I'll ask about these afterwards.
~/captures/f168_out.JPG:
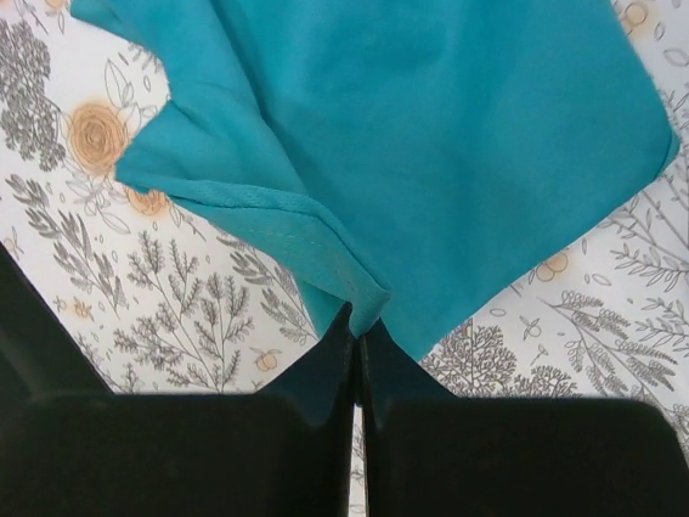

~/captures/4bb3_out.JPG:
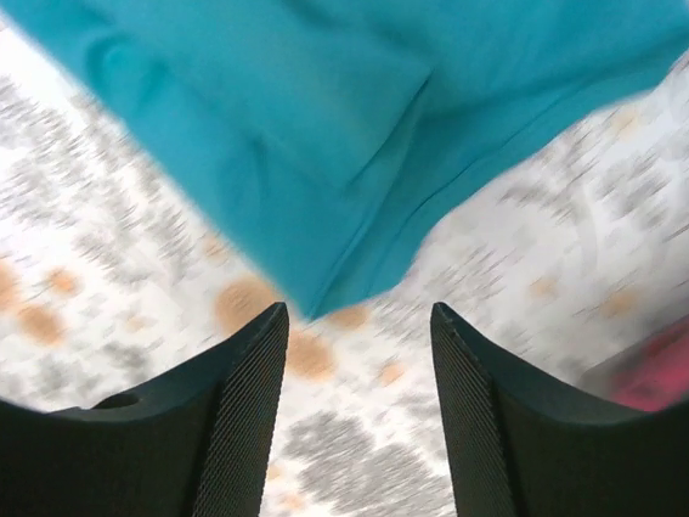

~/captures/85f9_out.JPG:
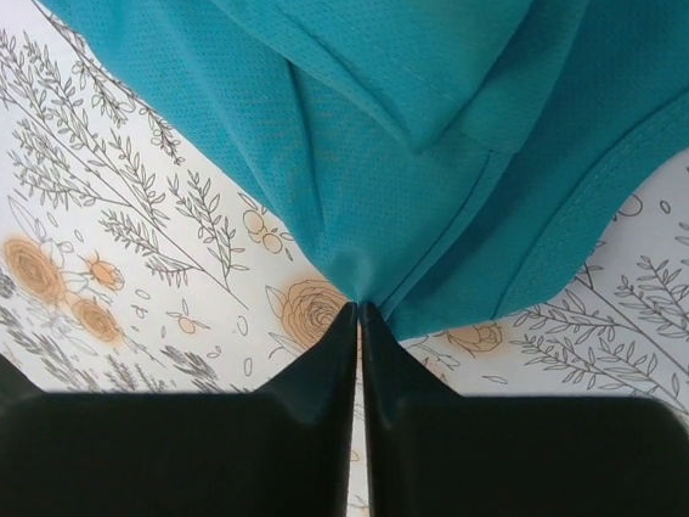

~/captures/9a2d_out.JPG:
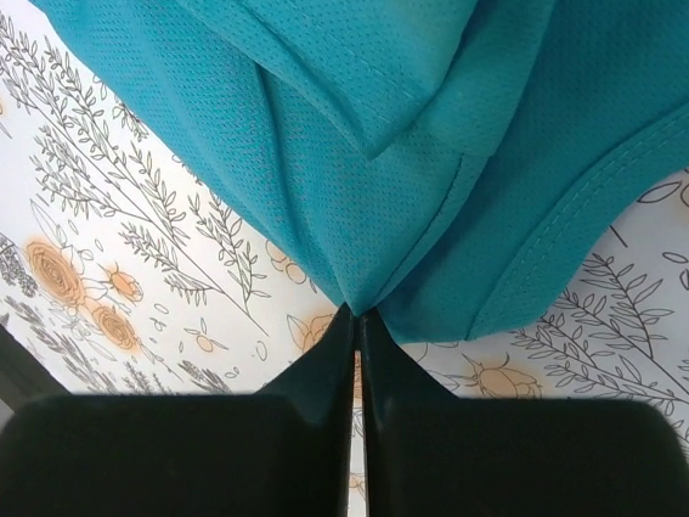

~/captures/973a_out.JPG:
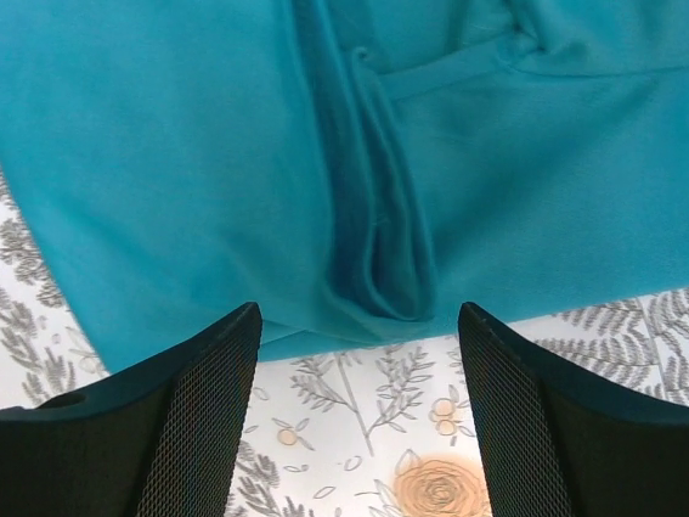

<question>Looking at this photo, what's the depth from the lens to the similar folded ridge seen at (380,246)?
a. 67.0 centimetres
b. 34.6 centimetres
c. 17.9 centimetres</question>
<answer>c</answer>
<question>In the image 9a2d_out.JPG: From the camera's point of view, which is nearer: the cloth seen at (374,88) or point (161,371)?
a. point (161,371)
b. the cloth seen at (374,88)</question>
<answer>b</answer>
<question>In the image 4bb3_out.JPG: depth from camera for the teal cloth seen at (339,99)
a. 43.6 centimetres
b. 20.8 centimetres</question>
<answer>b</answer>
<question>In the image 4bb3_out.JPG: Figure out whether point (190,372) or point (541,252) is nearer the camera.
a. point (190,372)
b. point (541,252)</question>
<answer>a</answer>
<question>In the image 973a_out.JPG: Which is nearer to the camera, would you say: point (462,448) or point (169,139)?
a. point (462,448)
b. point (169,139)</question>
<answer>b</answer>
